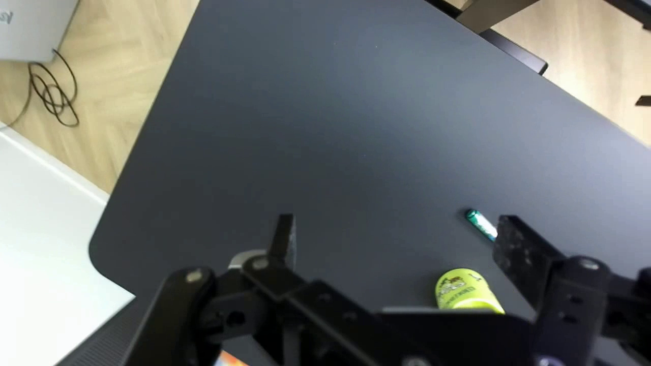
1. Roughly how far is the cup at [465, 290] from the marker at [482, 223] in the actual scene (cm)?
10.4
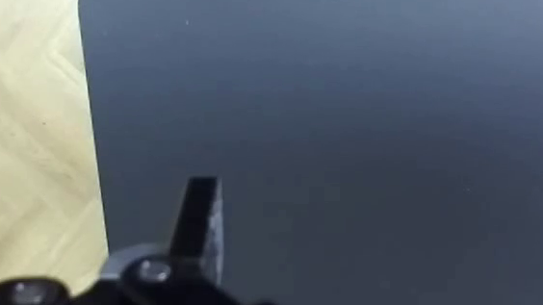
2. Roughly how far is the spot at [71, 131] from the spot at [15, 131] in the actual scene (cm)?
12.9
